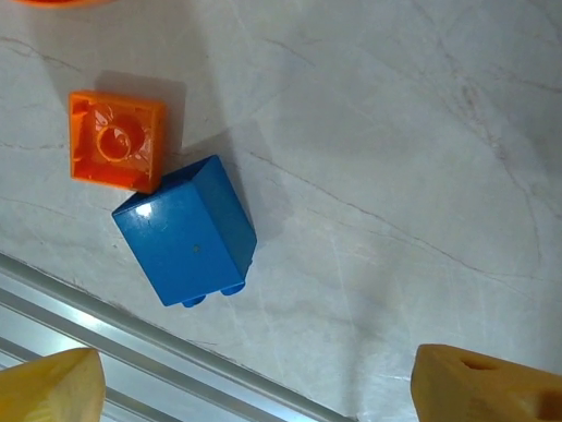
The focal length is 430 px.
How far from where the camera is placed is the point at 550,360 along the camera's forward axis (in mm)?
178

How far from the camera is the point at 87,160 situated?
0.151m

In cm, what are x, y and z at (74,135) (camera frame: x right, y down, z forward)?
(-7.3, -2.7, 14.6)

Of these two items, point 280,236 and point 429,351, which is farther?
point 280,236

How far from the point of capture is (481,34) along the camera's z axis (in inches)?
5.34

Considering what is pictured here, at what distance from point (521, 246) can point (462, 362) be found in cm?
9.7

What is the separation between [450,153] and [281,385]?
12.5 centimetres

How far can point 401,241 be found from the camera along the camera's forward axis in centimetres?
16.4

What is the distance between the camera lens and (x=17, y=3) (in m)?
0.143

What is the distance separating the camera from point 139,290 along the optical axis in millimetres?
185

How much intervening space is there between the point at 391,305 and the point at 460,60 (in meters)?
0.094

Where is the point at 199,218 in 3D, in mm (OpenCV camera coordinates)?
(-26, 2, 134)

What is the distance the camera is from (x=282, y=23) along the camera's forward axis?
0.139 metres

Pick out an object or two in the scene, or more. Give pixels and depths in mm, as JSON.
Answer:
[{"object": "blue brick", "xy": [185, 231], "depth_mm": 136}, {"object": "aluminium rail", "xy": [123, 327], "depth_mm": 195}, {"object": "small orange square plate", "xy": [117, 140], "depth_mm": 147}]

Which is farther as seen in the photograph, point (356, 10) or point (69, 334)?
point (69, 334)

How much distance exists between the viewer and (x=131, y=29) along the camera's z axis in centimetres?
14.3

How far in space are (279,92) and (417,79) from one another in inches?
1.79

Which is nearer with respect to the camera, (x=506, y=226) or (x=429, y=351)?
(x=429, y=351)
